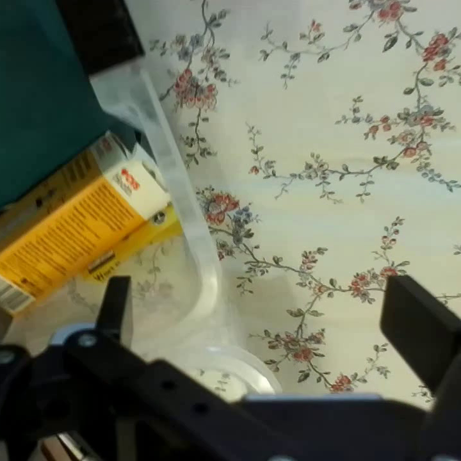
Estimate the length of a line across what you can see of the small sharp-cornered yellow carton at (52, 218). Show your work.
True size: about 6.2 cm
Edge pixels: (31, 191), (88, 265)
Apparent size = sqrt((88 - 31)^2 + (265 - 191)^2) = 93 px
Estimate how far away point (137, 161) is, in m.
0.276
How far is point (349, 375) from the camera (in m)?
0.472
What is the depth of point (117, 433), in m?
0.098
